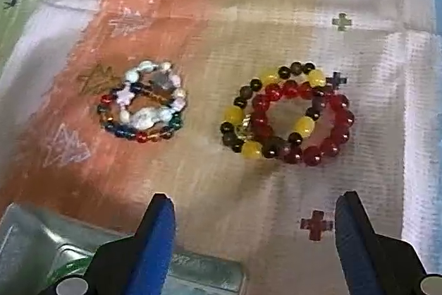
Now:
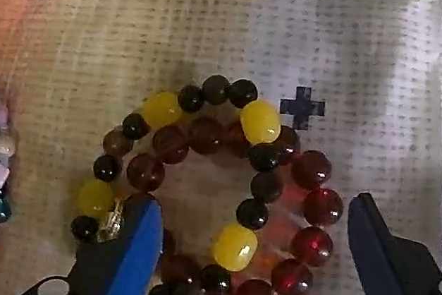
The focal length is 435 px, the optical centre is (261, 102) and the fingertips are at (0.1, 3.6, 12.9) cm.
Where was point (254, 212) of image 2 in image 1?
[313, 111]
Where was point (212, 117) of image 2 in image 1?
[294, 80]
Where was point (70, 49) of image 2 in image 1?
[217, 53]
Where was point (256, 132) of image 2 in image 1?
[315, 83]
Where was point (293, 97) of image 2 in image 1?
[331, 76]
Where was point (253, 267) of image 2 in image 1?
[312, 138]
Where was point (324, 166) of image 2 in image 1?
[346, 101]
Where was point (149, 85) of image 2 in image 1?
[261, 69]
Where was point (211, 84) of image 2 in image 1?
[293, 65]
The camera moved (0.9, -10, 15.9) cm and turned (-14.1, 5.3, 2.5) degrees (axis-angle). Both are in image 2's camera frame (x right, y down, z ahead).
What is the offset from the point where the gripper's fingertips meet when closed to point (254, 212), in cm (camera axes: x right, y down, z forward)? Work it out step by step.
In image 1: (313, 111)
Lens distortion: small
With the camera's turn undone = (313, 111) rotated by (14.1, -5.3, -2.5) degrees = (271, 1)
Shift in y = 1 - 212 = -211 px
Pixels from centre = 1 - 102 = -101 px
Depth = (focal length * move down - pixels from centre * move ahead) / shift = (435 * (-10) - (-101) * 15.9) / (-211) = (-4350 - (-1605.9)) / (-211) = -2744.1 / (-211) = 13.0 cm
Right of the camera = (x - centre x) * depth / focal length = (254 - 261) * 13.0 / 435 = -0.2 cm
Down from the camera = (y - centre y) * depth / focal length = (212 - 102) * 13.0 / 435 = 3.3 cm
From the fingertips = (right, down, depth) - fingertips = (-0.2, 3.3, 13.0) - (0.1, 3.6, 12.9) = (-0.3, -0.3, 0.1) cm
Is that point where the fingertips would close? yes
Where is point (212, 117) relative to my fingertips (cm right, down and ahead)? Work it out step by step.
In image 1: (294, 80)
Lens distortion: small
With the camera's turn undone = (294, 80) rotated by (14.1, -5.3, -2.5) degrees = (251, -31)
Shift in y = -31 - 117 = -148 px
Pixels from centre = -31 - 102 = -133 px
Depth = (focal length * move down - pixels from centre * move ahead) / shift = (435 * (-10) - (-133) * 15.9) / (-148) = (-4350 - (-2114.7)) / (-148) = -2235.3 / (-148) = 15.1 cm
Right of the camera = (x - centre x) * depth / focal length = (212 - 261) * 15.1 / 435 = -1.7 cm
Down from the camera = (y - centre y) * depth / focal length = (117 - 102) * 15.1 / 435 = 0.5 cm
From the fingertips = (right, down, depth) - fingertips = (-1.7, 0.5, 15.1) - (0.1, 3.6, 12.9) = (-1.8, -3.1, 2.2) cm
Is that point where the fingertips would close? no
